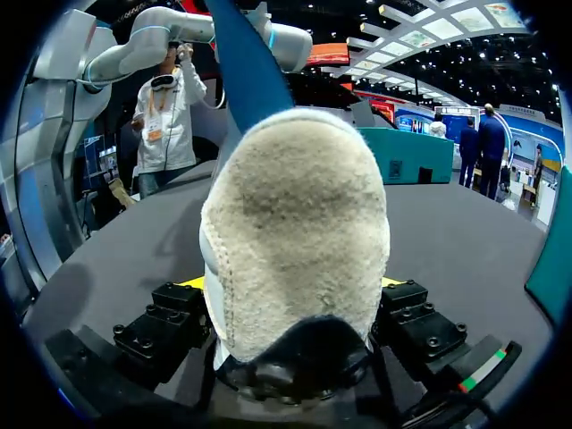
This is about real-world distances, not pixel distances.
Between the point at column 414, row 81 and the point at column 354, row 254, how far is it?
Estimated: 8.037 meters.
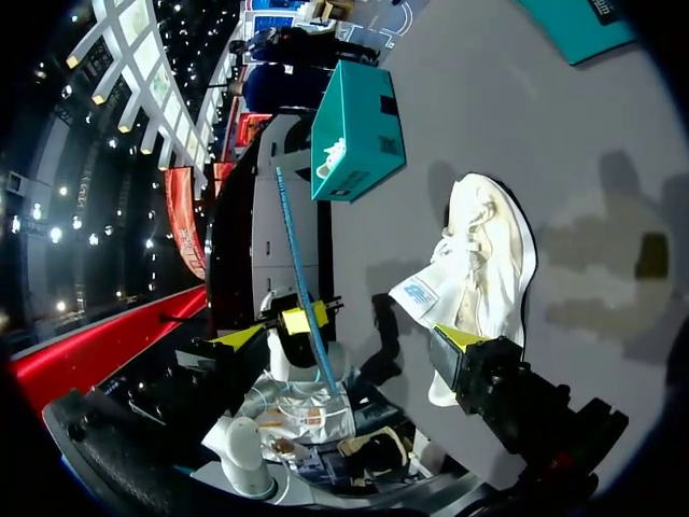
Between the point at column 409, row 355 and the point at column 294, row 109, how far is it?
Estimated: 3.188 meters.
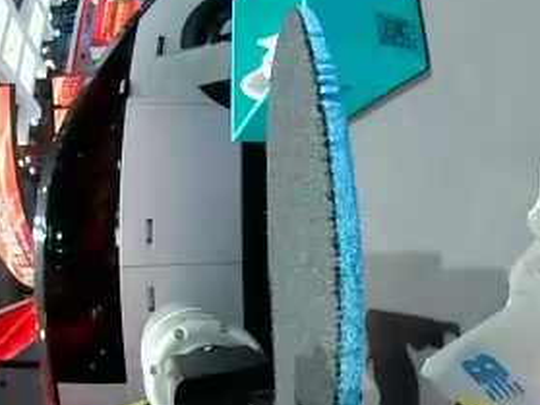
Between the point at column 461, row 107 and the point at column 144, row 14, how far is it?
Estimated: 2.835 meters.
